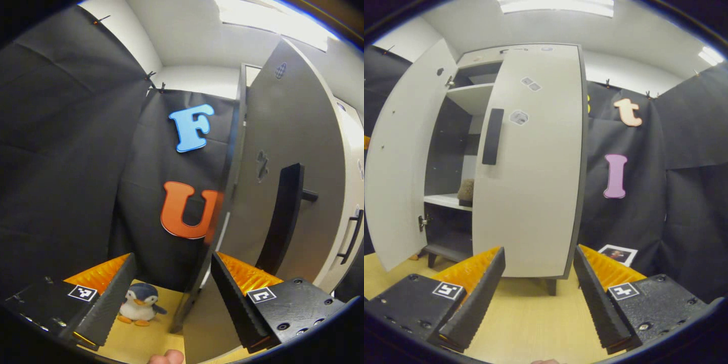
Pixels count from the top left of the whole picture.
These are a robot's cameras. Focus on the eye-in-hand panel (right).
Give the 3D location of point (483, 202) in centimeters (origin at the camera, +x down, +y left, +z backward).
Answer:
(5.6, 14.7, -36.0)

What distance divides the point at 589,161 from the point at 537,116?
62.0 cm

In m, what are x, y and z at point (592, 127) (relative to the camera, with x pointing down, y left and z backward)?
(-0.393, -0.301, -0.953)

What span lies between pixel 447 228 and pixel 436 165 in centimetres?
30.7

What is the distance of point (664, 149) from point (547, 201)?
98.7 cm

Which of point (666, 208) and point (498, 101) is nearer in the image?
point (498, 101)

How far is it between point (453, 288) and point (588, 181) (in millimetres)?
921

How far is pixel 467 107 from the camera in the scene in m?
0.593

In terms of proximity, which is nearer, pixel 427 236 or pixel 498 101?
pixel 498 101

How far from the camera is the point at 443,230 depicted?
0.542 metres

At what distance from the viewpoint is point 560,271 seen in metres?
0.380

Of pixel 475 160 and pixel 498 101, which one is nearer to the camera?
pixel 498 101

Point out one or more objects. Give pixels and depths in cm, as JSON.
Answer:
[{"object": "shoe cabinet", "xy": [531, 167], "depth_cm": 38.0}, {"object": "printed card", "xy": [617, 253], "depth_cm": 61.8}, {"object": "brownish shoe", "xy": [465, 191], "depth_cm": 38.1}]

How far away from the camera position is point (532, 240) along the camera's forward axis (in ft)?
1.233

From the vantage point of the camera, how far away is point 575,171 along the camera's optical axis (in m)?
0.396

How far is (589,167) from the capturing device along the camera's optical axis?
93.2cm

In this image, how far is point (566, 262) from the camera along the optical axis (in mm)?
386

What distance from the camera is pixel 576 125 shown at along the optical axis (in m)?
0.400
